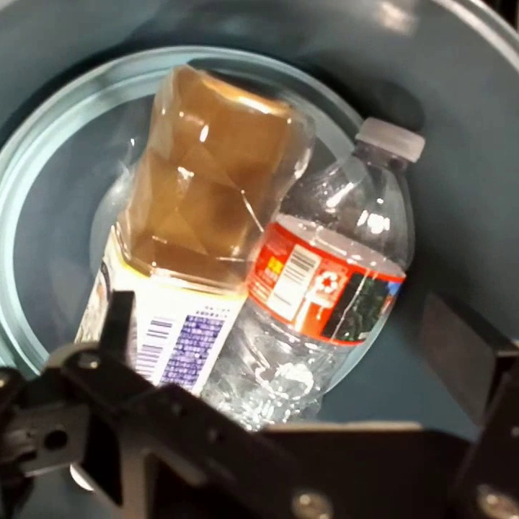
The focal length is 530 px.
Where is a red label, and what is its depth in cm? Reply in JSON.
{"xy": [327, 296], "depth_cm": 22.9}
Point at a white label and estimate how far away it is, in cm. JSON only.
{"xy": [183, 323], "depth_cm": 22.5}
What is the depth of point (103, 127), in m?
0.245
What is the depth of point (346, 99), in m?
0.251
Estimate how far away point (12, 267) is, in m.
0.267
